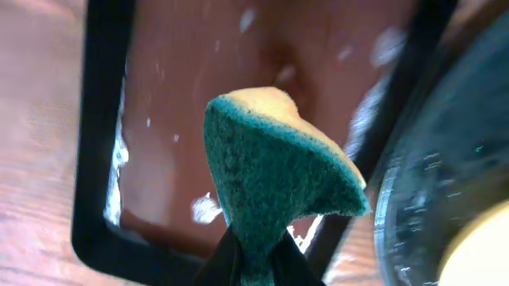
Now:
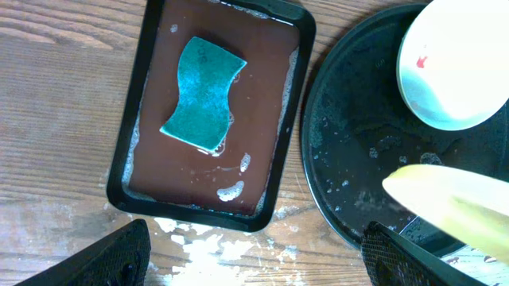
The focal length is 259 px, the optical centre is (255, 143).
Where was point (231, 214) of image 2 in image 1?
hidden
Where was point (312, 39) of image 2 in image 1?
out of view
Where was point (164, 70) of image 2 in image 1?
[154, 57]
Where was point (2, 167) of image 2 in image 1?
out of view
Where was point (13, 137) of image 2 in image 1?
out of view
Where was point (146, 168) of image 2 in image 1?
[138, 201]
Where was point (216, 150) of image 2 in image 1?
hidden
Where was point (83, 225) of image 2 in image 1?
[72, 251]
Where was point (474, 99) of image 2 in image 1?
out of view
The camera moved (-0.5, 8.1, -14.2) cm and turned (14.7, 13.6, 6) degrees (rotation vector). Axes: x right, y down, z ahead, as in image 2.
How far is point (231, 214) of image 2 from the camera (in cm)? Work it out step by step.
Same point in image 1: hidden, so can't triangulate
Depth by eye: about 33.4 cm
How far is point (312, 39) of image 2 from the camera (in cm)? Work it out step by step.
Same point in image 1: out of view, so can't triangulate
Depth by eye: about 31.6 cm
